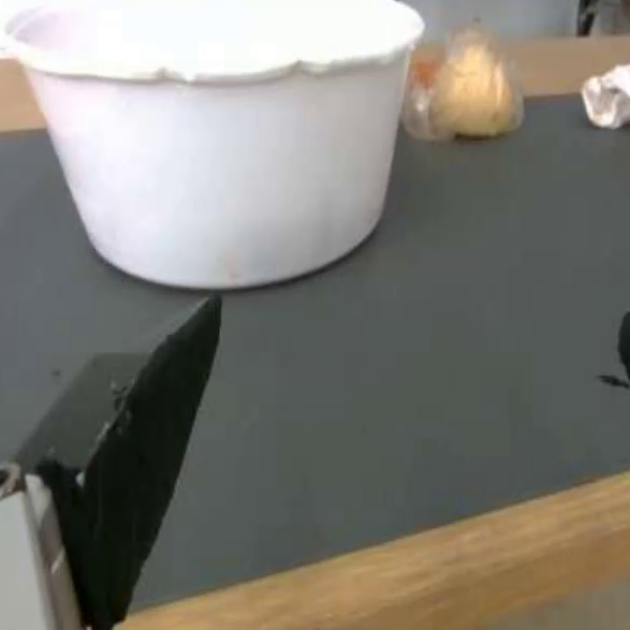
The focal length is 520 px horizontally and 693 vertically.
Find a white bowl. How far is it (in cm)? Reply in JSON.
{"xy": [217, 121], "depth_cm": 22.5}
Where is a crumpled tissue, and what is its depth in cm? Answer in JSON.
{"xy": [625, 96], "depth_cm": 47.3}
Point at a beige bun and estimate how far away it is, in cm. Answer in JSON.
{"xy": [470, 86], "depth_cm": 44.1}
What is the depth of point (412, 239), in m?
0.325
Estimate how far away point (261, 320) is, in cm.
26.2
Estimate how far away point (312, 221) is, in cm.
26.9
